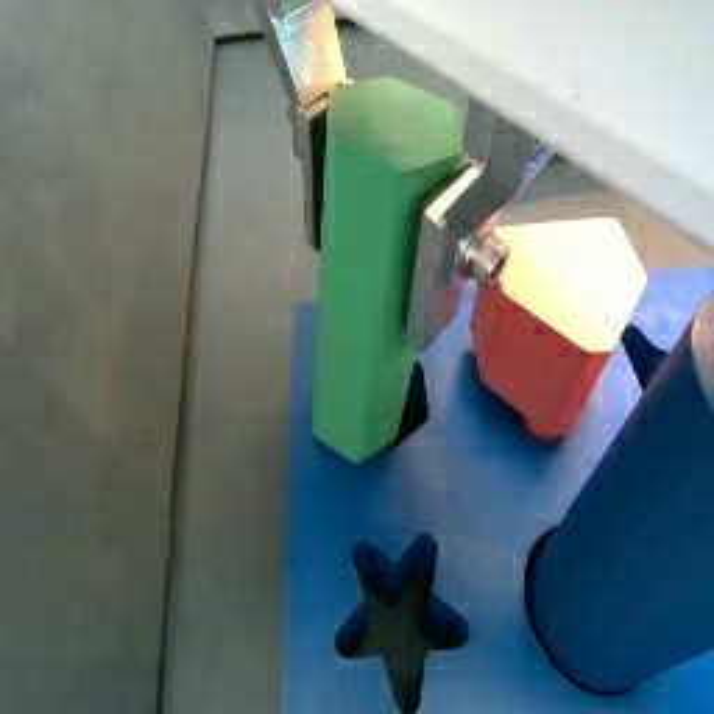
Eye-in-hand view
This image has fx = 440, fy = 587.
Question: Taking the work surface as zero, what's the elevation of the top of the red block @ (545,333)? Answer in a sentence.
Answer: Its top is 10.2 centimetres up.

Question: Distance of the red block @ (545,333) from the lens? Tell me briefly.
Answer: Depth: 15.1 centimetres.

